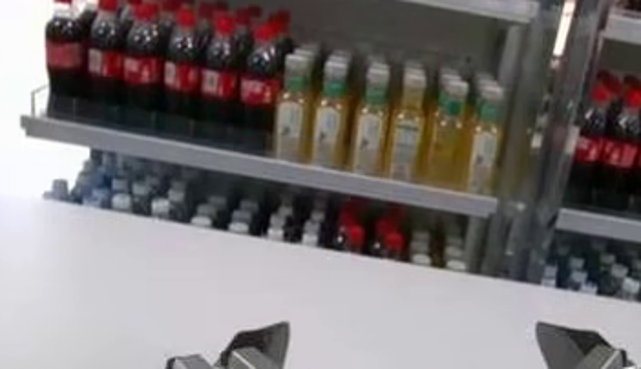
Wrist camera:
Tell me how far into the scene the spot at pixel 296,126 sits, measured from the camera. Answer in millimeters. 1102
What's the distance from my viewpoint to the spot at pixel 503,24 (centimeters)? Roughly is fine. 135
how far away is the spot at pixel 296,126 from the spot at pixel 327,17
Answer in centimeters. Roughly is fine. 39
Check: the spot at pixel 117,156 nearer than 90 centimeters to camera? no
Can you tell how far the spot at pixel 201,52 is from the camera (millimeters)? 1100
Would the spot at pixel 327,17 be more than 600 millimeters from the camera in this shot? yes
